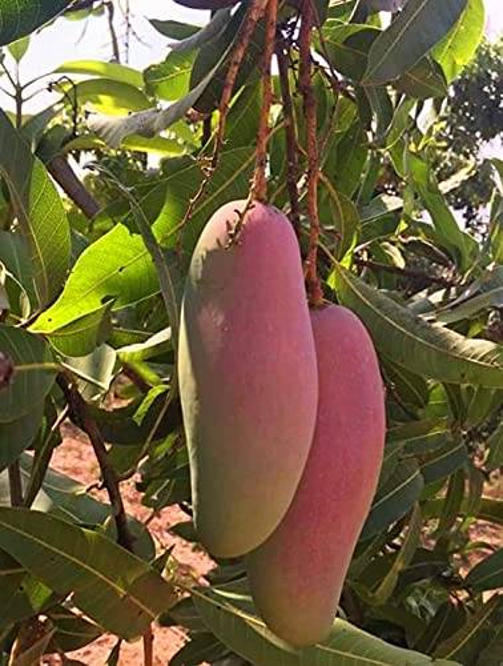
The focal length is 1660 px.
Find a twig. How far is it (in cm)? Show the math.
Location: (289, 137)
Endpoints: (281, 44), (297, 232)
Size in the image = sqrt((297 - 281)^2 + (232 - 44)^2) = 189 px
True size ≈ 9.3 cm
Distance = focal length * true size / size in the image = 1660 * 9.3 / 189 = 81.7 cm
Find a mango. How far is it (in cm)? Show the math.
Location: (245, 377)
Endpoints: (242, 553), (253, 204)
Size in the image = sqrt((253 - 242)^2 + (553 - 204)^2) = 349 px
True size ≈ 15.4 cm
Distance = focal length * true size / size in the image = 1660 * 15.4 / 349 = 73.2 cm
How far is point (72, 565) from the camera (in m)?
0.95
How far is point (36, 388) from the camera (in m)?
0.94
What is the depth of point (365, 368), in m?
0.78
